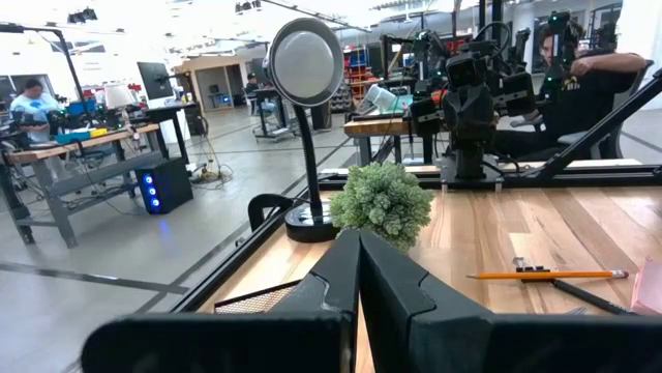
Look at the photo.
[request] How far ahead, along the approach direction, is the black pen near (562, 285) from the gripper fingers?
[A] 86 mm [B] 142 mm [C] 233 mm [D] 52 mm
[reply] [C] 233 mm
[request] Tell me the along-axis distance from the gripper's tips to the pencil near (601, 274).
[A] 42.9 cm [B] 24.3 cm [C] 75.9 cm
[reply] [B] 24.3 cm
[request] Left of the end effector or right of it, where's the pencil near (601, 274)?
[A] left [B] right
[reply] [B] right
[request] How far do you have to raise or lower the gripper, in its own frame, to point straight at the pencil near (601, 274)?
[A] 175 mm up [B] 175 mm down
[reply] [B] 175 mm down
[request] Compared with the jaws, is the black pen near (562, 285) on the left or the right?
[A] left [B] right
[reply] [B] right
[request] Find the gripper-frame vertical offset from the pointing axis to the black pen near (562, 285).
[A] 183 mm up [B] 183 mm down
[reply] [B] 183 mm down
